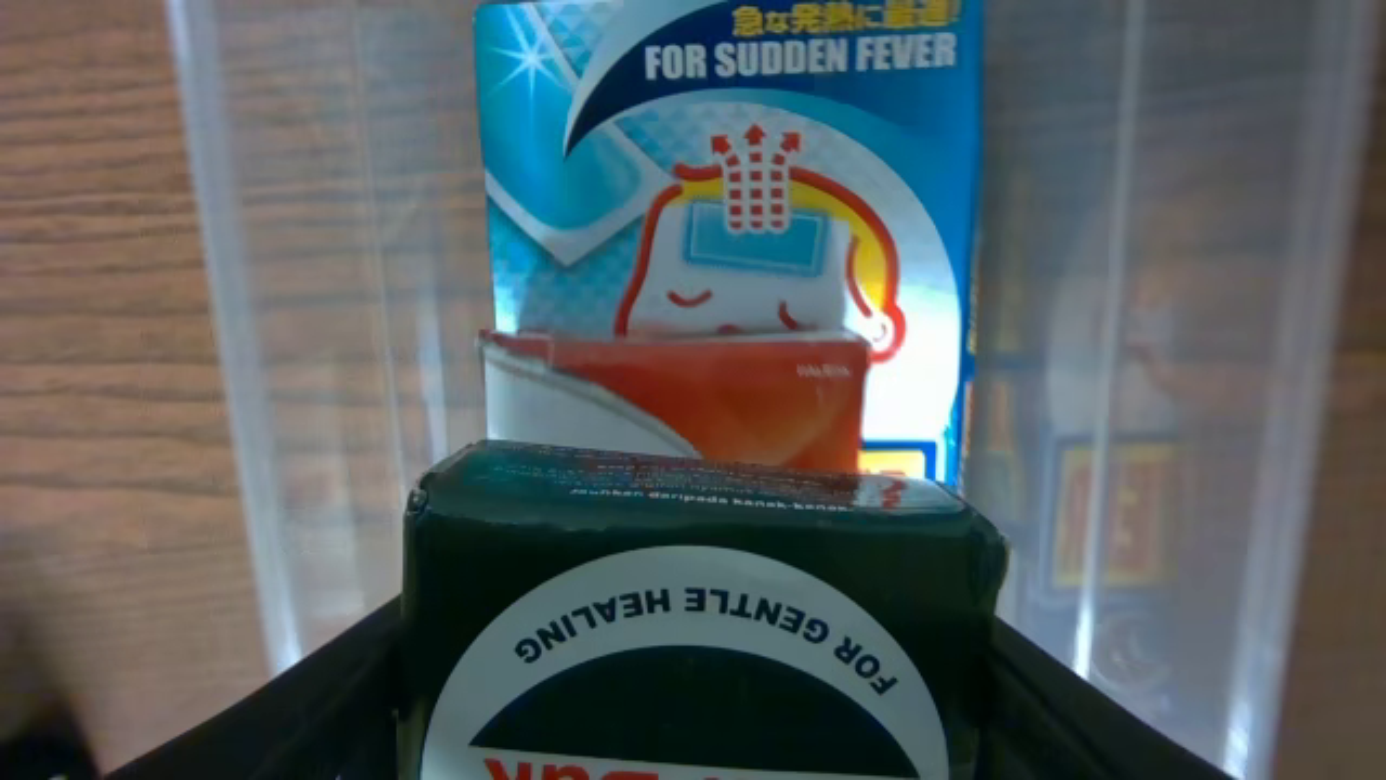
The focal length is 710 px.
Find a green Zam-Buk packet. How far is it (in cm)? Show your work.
Position in the image: (685, 618)
Endpoints: (405, 609), (988, 620)
Size in the image = sqrt((988 - 405)^2 + (620 - 609)^2) = 583 px
Real size ≈ 5.9 cm
Depth = focal length * real size / size in the image = 710 * 5.9 / 583 = 7.2 cm
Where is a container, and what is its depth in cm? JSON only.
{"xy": [1177, 107], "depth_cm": 17.3}
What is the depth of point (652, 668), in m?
0.069
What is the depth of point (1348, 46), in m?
0.169
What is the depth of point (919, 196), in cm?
14.4
